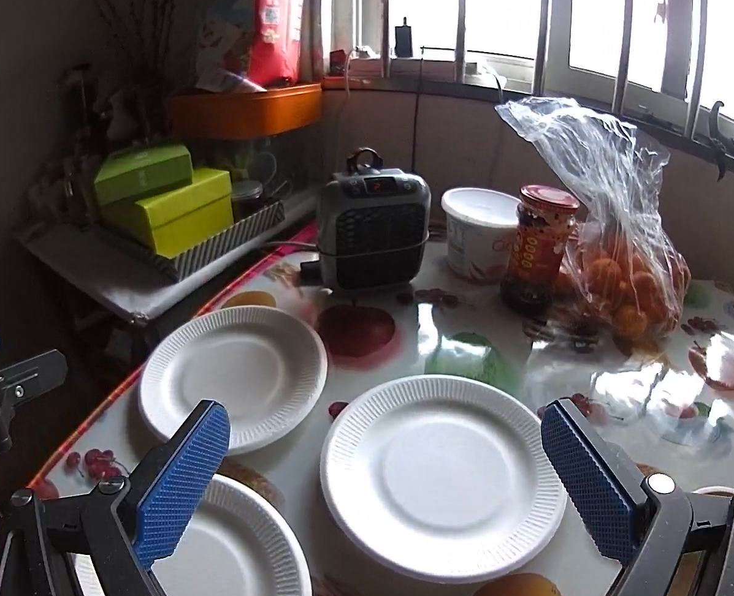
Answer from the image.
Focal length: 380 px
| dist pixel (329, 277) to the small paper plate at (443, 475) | 239 millimeters. |
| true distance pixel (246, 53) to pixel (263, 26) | 56 millimeters. |
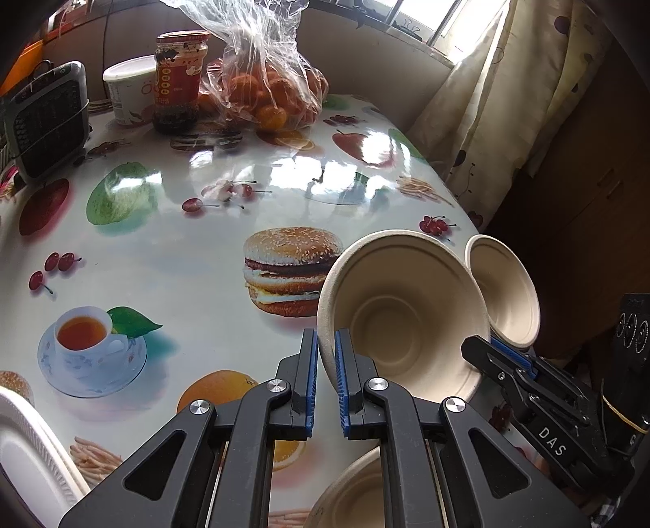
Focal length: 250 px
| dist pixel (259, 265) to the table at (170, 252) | 74 millimeters. |
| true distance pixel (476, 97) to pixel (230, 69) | 482 millimeters. |
